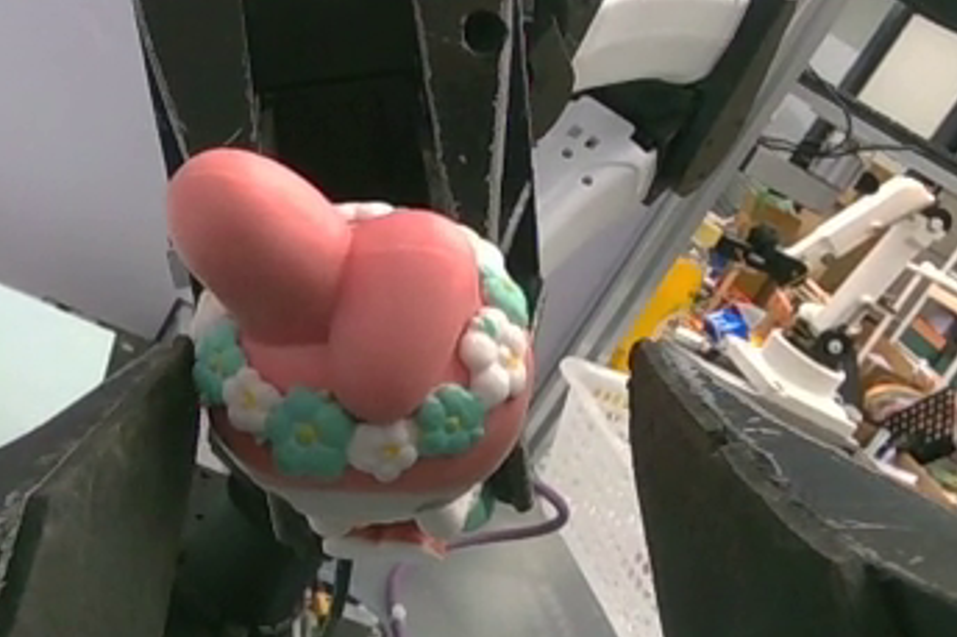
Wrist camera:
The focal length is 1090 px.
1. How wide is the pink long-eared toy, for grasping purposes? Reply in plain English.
I'd say 0.043 metres.
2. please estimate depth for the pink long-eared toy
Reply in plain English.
The depth is 0.125 metres.
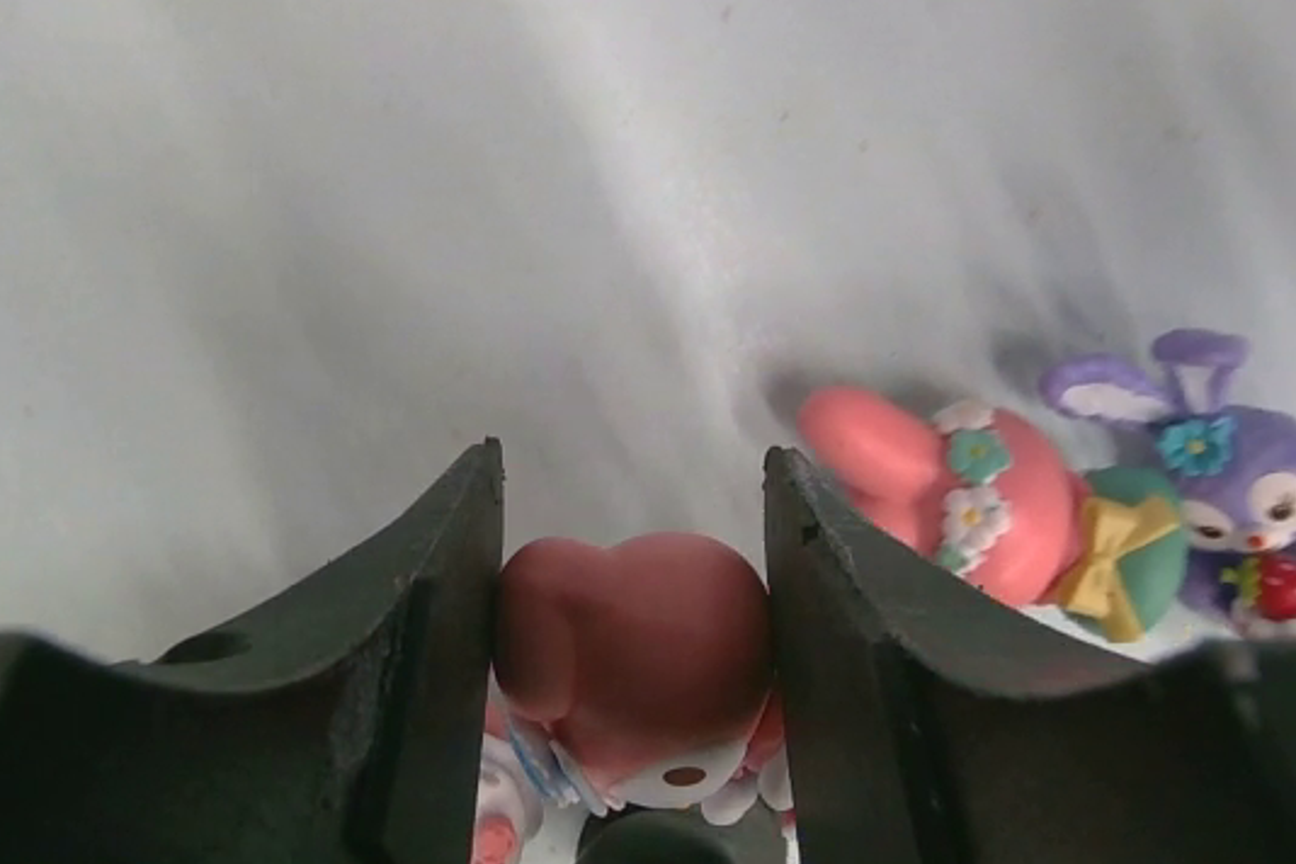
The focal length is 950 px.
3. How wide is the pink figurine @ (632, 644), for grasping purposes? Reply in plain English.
I'd say 0.036 metres.
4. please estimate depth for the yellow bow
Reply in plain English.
The depth is 0.183 metres.
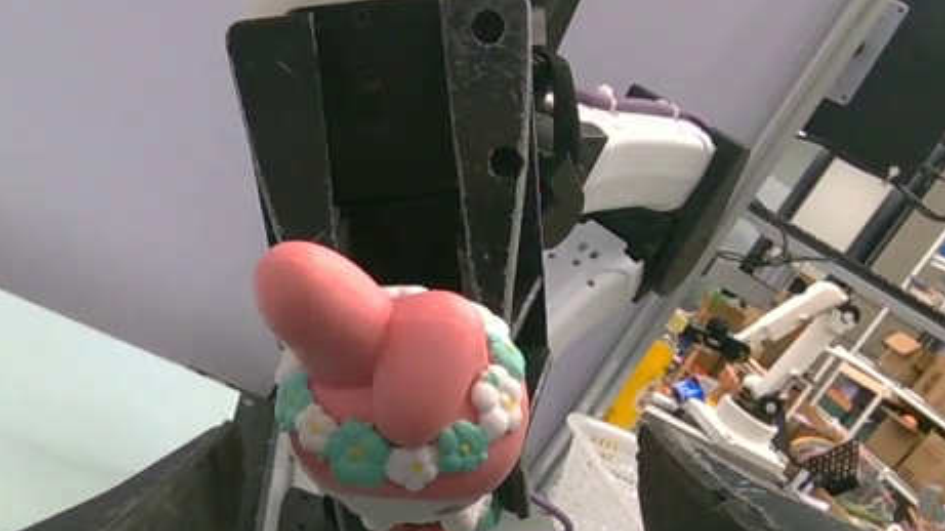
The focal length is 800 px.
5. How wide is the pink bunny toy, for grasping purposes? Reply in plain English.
I'd say 0.043 metres.
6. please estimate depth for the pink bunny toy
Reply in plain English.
The depth is 0.124 metres.
